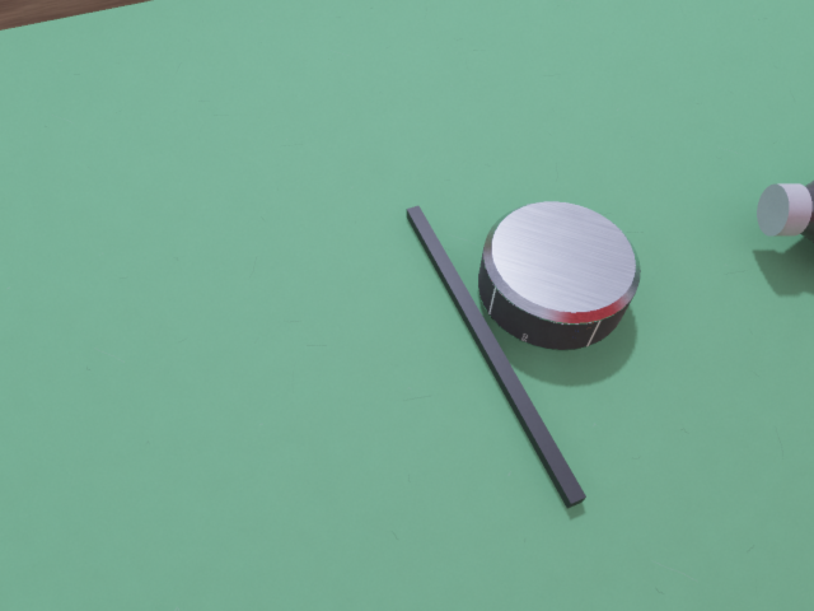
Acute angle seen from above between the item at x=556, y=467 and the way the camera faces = 24°
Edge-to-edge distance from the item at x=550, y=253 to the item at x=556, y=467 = 0.5 cm
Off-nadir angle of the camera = 35°
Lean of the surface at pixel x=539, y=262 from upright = 90°
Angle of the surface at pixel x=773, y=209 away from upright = 0°
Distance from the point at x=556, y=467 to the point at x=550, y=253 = 11.2 cm
